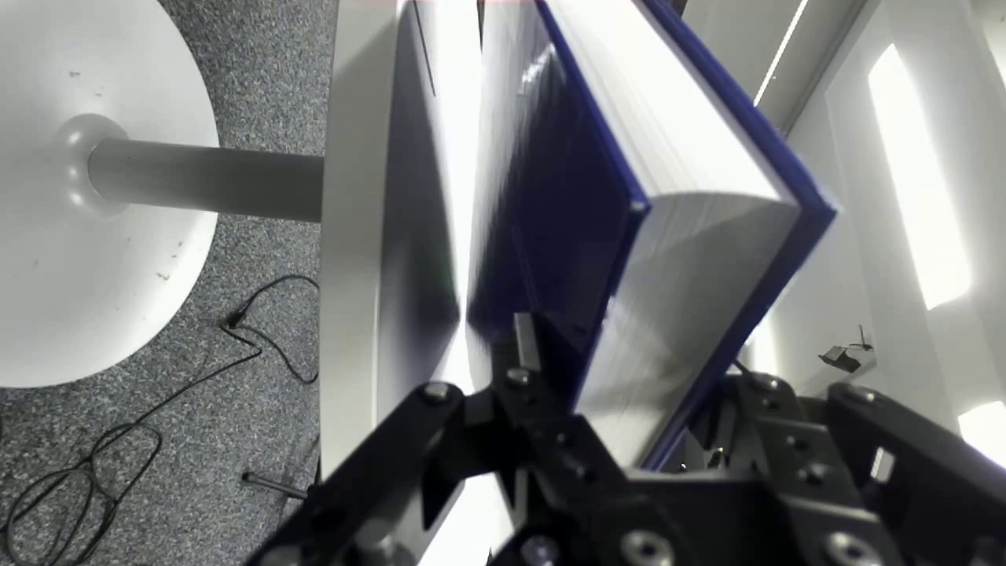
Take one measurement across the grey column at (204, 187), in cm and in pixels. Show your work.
Actual size ≈ 8.4 cm
Endpoints: (202, 210), (208, 147)
Size in the image = √((208 - 202)² + (210 - 147)²) = 63 px
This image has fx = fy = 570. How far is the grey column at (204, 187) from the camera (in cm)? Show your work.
Distance from the camera = focal length · actual size / size in the image = 570 · 8.4 / 63 = 76.0 cm
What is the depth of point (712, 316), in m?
0.13
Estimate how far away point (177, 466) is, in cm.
109.6
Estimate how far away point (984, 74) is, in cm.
244.1
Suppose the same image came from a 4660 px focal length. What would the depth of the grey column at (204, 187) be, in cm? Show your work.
Distance from the camera = focal length · actual size / size in the image = 4660 · 8.4 / 63 = 621.3 cm
